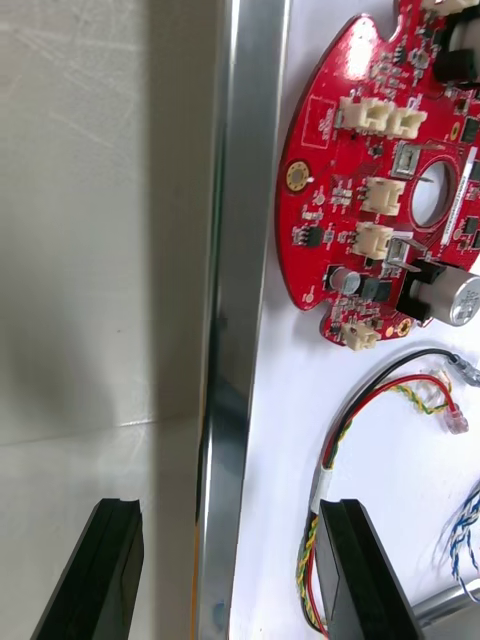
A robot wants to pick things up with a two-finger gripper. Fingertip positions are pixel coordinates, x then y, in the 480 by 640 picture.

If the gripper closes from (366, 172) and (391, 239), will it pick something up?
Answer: No

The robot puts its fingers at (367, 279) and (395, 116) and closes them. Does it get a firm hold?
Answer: No

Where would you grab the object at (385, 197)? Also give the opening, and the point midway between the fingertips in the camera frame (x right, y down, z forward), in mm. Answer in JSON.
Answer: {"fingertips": [[347, 204], [408, 211]], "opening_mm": 22, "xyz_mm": [41, -31, 108]}

